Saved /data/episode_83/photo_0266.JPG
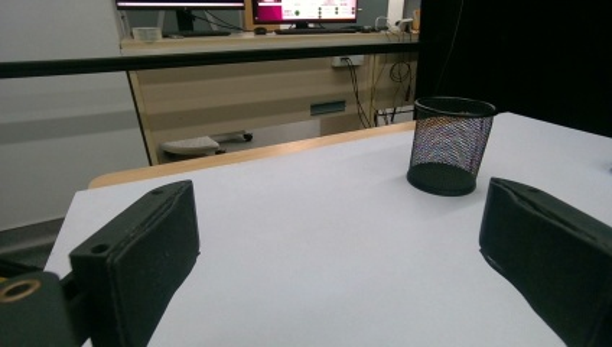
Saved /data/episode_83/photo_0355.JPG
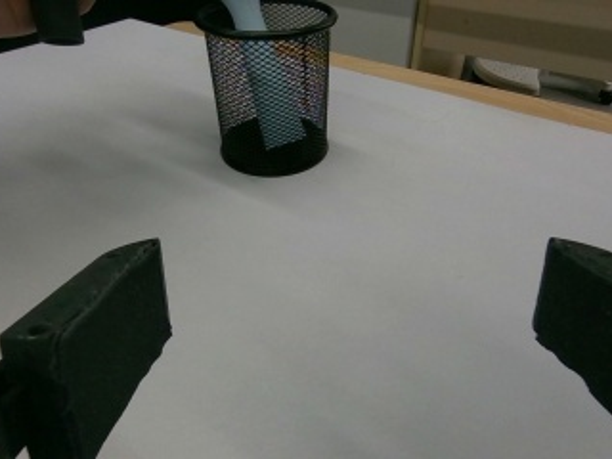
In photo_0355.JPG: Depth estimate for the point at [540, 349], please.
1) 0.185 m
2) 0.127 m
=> 1) 0.185 m
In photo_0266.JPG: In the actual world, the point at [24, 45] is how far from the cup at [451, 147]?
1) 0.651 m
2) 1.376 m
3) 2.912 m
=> 2) 1.376 m
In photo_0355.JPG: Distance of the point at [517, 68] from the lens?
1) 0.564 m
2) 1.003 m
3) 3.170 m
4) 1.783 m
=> 4) 1.783 m
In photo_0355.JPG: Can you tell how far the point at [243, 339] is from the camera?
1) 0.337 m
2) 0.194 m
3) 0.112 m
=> 2) 0.194 m
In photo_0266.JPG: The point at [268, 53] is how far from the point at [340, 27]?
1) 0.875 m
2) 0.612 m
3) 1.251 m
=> 1) 0.875 m
